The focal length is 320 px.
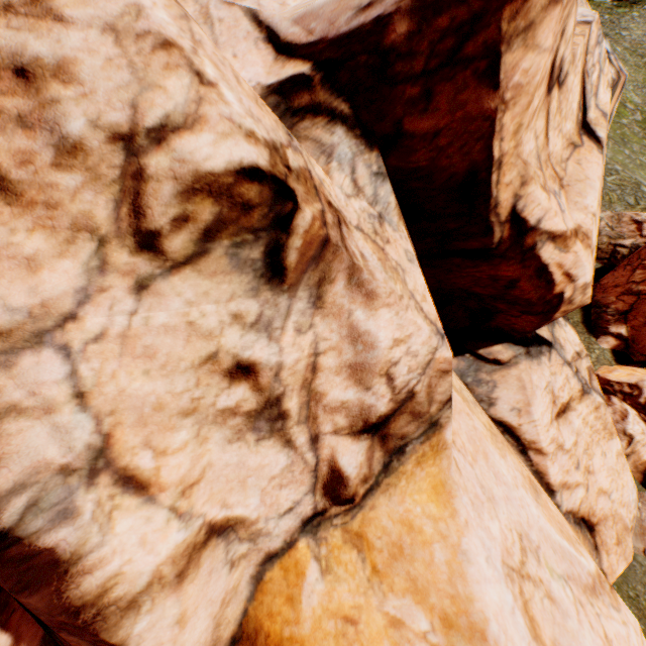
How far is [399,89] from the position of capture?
5.23 meters

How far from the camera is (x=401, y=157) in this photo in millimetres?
6098

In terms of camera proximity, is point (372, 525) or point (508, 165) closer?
point (372, 525)

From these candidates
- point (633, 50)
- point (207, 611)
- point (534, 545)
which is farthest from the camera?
point (633, 50)

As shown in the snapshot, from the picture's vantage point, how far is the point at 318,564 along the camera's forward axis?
5.06 metres

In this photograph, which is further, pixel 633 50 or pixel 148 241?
pixel 633 50

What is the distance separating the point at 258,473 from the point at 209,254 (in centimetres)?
320

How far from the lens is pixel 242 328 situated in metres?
4.29

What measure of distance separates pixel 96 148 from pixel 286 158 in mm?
2092

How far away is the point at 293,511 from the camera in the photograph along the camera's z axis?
16.8ft

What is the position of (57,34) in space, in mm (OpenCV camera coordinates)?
(-2601, -2818, 3158)

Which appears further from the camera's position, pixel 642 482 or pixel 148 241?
pixel 642 482

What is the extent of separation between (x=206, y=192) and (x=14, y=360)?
2.65 m

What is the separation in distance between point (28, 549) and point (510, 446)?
33.2ft

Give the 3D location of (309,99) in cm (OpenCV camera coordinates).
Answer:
(-23, -370, 534)

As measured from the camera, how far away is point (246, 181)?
3.54 meters

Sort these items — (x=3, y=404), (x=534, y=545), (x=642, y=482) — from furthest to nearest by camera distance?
(x=642, y=482)
(x=534, y=545)
(x=3, y=404)

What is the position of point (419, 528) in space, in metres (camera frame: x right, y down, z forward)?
(1.59, 3.39, 5.32)

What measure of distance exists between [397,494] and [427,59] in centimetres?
699

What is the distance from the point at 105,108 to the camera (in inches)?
128

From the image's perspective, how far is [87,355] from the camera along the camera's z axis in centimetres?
359

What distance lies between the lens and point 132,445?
12.3ft

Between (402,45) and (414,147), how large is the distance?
1.48 meters
